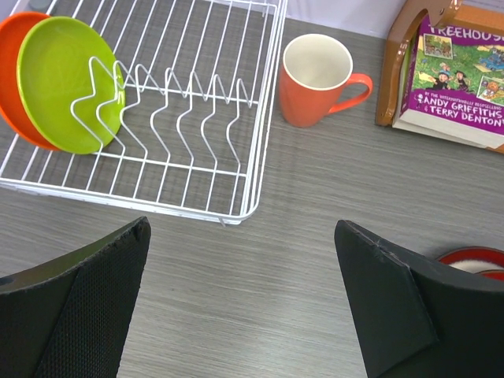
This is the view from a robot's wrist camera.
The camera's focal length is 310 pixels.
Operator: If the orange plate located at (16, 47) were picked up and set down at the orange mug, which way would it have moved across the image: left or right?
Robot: Right
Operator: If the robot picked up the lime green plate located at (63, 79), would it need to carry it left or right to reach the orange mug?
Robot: Right
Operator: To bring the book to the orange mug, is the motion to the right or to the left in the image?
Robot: Left
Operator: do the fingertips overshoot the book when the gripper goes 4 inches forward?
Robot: No
